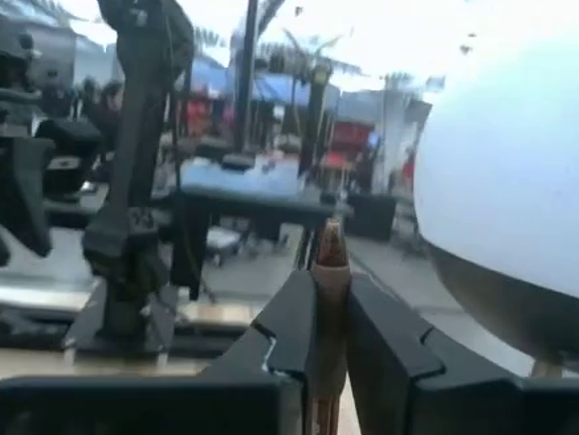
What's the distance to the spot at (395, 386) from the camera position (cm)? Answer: 6.6
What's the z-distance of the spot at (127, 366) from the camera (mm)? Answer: 516
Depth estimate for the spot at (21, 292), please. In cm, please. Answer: 61.8
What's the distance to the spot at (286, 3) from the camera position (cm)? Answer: 315.6
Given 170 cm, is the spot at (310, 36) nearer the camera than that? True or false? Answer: False.
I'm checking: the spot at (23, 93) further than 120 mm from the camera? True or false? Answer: True.
